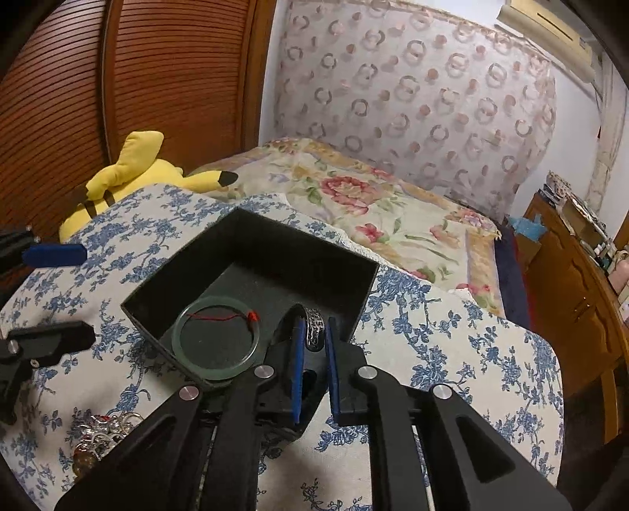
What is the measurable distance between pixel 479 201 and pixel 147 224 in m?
2.112

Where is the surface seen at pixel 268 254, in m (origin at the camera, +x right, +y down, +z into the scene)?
(-0.038, -0.010, 0.207)

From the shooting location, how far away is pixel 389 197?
3.354 ft

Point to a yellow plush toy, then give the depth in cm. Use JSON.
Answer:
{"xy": [130, 173], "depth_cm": 44.2}

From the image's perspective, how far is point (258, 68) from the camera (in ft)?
4.587

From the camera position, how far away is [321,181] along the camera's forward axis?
103.2 cm

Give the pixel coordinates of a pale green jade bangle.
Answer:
[215,342]

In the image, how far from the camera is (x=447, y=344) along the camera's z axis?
193 mm

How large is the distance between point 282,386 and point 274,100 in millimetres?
2339

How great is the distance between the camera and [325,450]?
0.124m

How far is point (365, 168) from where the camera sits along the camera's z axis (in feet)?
3.984

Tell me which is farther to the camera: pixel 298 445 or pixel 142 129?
pixel 142 129

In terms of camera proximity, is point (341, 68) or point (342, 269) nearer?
point (342, 269)

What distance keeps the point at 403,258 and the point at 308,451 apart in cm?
67.9

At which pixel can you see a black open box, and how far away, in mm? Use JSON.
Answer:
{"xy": [252, 240], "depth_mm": 206}

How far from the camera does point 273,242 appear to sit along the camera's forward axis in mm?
198

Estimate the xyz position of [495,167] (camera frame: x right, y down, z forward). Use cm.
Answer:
(140.9, -75.8, 136.6)

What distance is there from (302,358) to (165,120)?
1.007m

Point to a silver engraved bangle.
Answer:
[315, 328]

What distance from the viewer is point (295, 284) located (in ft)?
0.692

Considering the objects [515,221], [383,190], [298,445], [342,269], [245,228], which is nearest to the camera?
[298,445]
